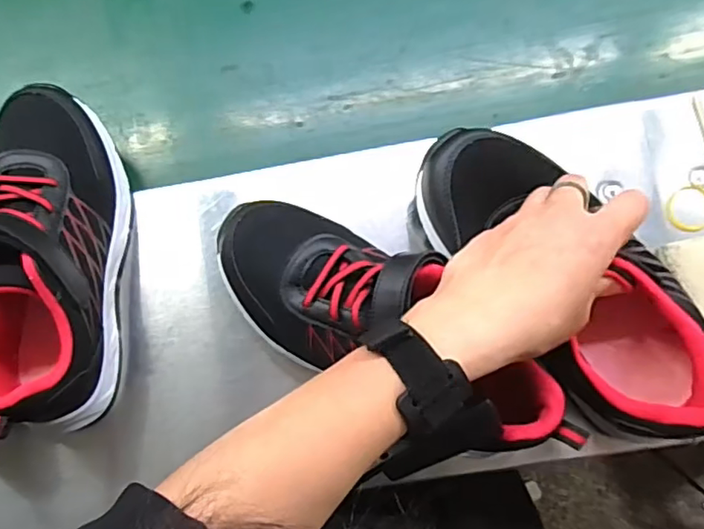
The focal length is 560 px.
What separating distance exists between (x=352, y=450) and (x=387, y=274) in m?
0.111

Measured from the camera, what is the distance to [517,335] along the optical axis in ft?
0.942

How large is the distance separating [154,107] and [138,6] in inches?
3.48

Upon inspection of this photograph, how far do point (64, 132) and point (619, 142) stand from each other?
15.64 inches

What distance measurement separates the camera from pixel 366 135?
463mm

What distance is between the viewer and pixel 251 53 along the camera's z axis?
0.472 metres

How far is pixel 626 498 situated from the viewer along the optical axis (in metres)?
1.002

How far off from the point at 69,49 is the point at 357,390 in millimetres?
395

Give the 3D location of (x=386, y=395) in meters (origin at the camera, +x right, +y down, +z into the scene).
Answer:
(0.016, 0.062, 0.263)

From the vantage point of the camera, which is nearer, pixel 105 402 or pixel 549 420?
pixel 549 420

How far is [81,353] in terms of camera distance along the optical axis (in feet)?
1.109

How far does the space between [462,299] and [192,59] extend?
314 millimetres

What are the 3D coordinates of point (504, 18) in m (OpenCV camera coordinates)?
(0.116, -0.189, 0.485)

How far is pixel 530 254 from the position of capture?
31.2 cm

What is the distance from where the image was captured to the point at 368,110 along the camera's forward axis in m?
0.463

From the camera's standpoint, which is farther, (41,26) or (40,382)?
(41,26)

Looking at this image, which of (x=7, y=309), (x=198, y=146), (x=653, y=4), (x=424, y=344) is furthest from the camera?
(x=653, y=4)

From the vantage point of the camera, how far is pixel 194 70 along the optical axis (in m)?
0.466

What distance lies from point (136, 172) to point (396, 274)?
0.251m

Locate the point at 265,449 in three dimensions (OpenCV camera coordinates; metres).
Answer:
(-0.039, 0.083, 0.241)

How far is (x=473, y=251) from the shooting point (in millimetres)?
330

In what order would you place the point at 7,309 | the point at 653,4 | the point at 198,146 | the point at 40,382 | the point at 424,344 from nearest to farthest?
1. the point at 424,344
2. the point at 40,382
3. the point at 7,309
4. the point at 198,146
5. the point at 653,4
